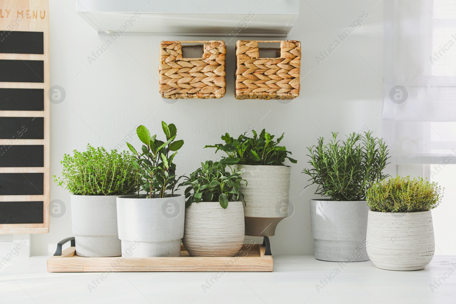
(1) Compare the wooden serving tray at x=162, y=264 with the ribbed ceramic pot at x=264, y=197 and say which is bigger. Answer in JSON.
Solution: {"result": "wooden serving tray"}
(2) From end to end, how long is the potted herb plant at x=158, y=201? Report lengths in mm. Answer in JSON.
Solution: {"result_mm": 254}
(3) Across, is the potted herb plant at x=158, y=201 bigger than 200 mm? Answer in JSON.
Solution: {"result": false}
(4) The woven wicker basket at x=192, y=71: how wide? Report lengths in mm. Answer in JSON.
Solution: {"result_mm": 135}
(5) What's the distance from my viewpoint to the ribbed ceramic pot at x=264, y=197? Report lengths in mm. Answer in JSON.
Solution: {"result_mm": 1008}
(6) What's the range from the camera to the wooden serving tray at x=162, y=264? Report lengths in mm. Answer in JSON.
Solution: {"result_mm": 935}
